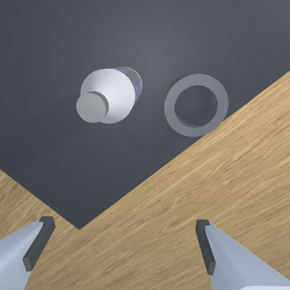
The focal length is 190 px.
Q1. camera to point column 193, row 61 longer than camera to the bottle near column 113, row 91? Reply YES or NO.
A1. YES

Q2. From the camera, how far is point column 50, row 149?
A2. 45.5cm

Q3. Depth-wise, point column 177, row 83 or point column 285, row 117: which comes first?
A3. Point column 177, row 83

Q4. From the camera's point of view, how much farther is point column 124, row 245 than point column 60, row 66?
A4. 129.3cm

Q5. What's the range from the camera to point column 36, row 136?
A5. 44.4cm

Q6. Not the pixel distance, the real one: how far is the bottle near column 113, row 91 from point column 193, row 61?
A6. 21.2cm

